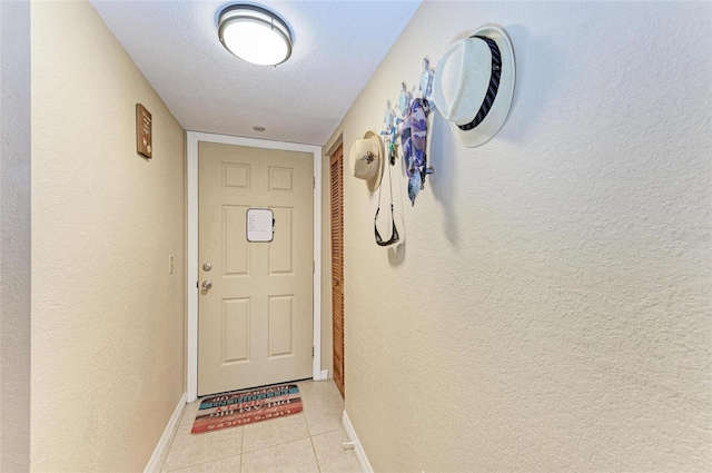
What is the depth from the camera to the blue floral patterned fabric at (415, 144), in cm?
90.5
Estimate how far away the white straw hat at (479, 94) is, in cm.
64.4
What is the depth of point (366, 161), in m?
1.25
